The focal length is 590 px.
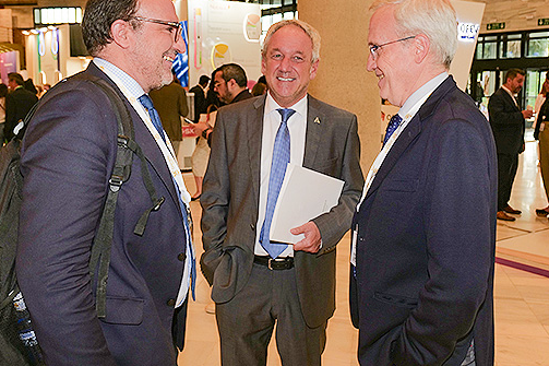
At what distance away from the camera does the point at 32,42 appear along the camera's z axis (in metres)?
20.6

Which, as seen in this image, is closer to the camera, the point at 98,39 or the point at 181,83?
the point at 98,39

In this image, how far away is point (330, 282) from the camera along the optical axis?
258 cm

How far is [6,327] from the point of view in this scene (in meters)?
1.41

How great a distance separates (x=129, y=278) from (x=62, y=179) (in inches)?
13.0

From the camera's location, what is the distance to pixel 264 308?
245 centimetres

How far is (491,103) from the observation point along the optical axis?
773 centimetres

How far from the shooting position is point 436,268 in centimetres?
154

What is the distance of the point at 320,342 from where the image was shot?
2.59 metres

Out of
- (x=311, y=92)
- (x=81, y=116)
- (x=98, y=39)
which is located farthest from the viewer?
(x=311, y=92)

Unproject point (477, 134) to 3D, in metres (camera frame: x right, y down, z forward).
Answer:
(0.52, -0.12, 1.51)

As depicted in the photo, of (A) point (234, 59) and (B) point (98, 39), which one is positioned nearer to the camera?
(B) point (98, 39)

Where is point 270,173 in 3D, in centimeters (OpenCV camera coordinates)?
(-2, -4, 247)

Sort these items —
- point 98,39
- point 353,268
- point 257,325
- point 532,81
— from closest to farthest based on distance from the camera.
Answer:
point 98,39 → point 353,268 → point 257,325 → point 532,81

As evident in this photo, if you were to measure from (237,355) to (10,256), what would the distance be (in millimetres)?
1307

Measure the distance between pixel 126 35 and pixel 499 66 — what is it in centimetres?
1948

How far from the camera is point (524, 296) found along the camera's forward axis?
495 centimetres

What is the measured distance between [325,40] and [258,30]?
6.92 metres

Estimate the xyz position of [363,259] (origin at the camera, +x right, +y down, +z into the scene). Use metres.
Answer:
(0.26, 0.22, 1.72)

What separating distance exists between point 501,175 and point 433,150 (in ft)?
22.1

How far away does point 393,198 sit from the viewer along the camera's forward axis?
163cm

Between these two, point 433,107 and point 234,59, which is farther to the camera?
point 234,59

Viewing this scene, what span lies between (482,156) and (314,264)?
111 cm
